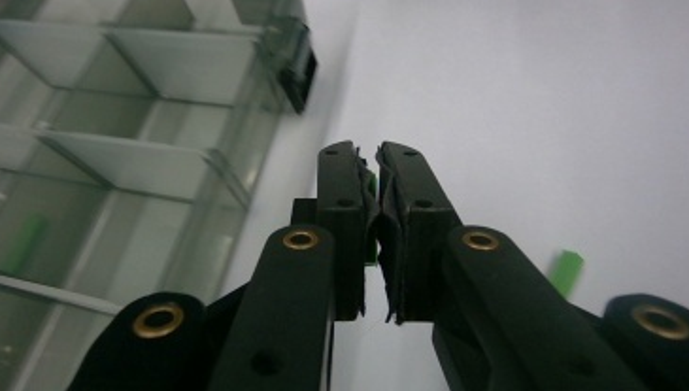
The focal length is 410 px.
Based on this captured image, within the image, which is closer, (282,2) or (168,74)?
(282,2)

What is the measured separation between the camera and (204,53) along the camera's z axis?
15.8 centimetres

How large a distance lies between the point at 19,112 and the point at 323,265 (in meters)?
0.210

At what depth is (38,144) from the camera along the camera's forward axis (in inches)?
5.40

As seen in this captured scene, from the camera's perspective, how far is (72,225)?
155 mm

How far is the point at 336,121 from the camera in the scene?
177mm

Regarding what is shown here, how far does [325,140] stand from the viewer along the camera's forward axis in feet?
0.570

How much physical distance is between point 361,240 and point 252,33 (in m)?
0.160

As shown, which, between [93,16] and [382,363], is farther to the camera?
[93,16]

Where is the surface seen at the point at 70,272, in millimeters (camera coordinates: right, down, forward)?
(-105, 30, 156)

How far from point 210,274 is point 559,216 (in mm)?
124

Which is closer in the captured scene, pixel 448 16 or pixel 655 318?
pixel 655 318

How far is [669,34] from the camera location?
17.8 centimetres

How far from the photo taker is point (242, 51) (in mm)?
152

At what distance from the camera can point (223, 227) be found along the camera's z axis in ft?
0.459

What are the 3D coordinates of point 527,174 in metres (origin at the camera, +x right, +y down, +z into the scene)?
(0.069, -0.008, 0.156)

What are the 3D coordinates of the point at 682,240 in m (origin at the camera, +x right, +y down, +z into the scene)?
(0.115, 0.015, 0.139)

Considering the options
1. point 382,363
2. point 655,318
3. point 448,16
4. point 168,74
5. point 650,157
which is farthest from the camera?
point 448,16

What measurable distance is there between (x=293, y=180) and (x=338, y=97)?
0.045m

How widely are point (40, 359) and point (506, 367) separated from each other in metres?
0.163

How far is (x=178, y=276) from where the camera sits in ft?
0.372

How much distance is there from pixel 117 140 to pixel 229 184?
3.7 cm

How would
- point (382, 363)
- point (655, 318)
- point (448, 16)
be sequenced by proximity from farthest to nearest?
point (448, 16), point (382, 363), point (655, 318)
